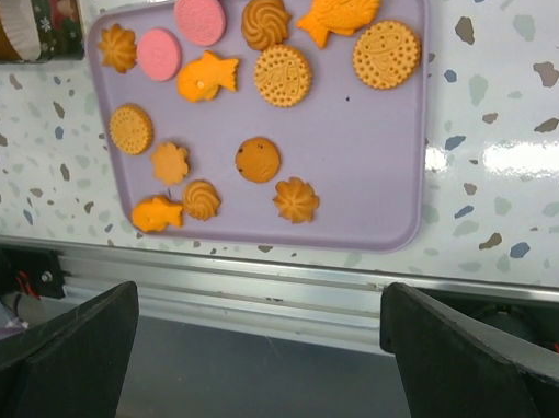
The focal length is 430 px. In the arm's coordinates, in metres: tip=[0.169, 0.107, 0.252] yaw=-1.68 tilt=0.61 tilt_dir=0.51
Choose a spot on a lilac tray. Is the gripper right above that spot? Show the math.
Lilac tray: pixel (350, 140)
Spot straight below the gripper: (374, 160)
Error right in the image: about -0.021 m
Error up in the image: about 0.015 m
Image right, in the arm's axes = (cos(yaw), sin(yaw)) = (cos(-1.68), sin(-1.68)) = (-0.109, -0.994)
Image up, in the arm's axes = (-sin(yaw), cos(yaw)) = (0.994, -0.109)
Move = error right * image right + error up * image up = -0.021 * (-0.109, -0.994) + 0.015 * (0.994, -0.109) = (0.017, 0.019) m
New position = tip + move = (0.169, 0.107) + (0.017, 0.019) = (0.186, 0.126) m
Distance to move = sqrt(0.017^2 + 0.019^2) = 0.025 m
Lined up (within 0.02 m)? 0.025 >= 0.02, so no
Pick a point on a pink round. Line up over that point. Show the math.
Pink round: pixel (198, 14)
Spot straight below the gripper: (374, 160)
Error right in the image: about -0.147 m
Error up in the image: about 0.112 m
Image right, in the arm's axes = (cos(yaw), sin(yaw)) = (cos(-1.68), sin(-1.68)) = (-0.109, -0.994)
Image up, in the arm's axes = (-sin(yaw), cos(yaw)) = (0.994, -0.109)
Move = error right * image right + error up * image up = -0.147 * (-0.109, -0.994) + 0.112 * (0.994, -0.109) = (0.127, 0.134) m
New position = tip + move = (0.169, 0.107) + (0.127, 0.134) = (0.296, 0.241) m
Distance to move = sqrt(0.127^2 + 0.134^2) = 0.185 m
Lined up before the move (within 0.02 m)? 0.185 >= 0.02, so no
